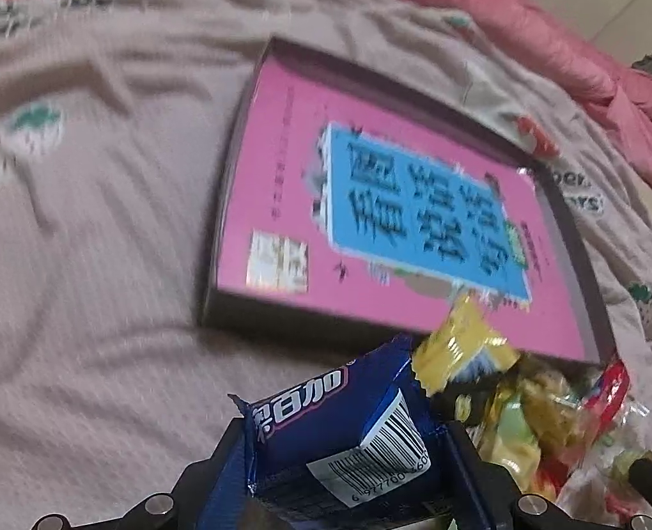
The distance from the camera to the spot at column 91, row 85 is 20 cm.
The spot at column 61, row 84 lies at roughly 19 cm from the camera.
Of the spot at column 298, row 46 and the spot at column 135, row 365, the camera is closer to the spot at column 135, row 365.
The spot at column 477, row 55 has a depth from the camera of 47 cm.
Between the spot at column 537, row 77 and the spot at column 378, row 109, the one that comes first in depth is the spot at column 378, row 109.
